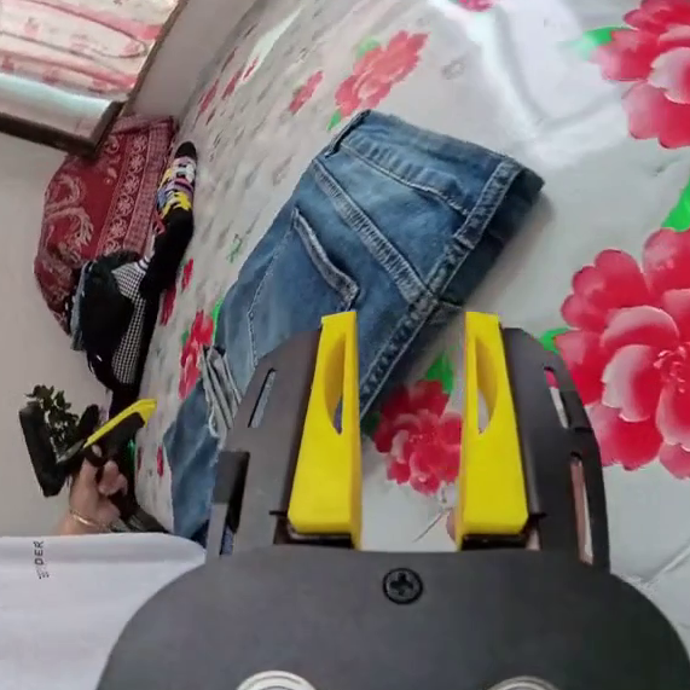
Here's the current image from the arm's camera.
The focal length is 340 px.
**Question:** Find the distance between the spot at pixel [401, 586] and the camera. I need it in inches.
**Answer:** Around 1.9 in.

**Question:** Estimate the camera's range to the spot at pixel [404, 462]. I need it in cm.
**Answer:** The spot at pixel [404, 462] sits about 24.8 cm away.

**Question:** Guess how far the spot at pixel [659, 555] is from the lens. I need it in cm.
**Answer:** Its depth is about 11.0 cm.

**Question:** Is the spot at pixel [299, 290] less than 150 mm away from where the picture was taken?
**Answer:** no

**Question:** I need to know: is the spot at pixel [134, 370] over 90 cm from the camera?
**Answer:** yes

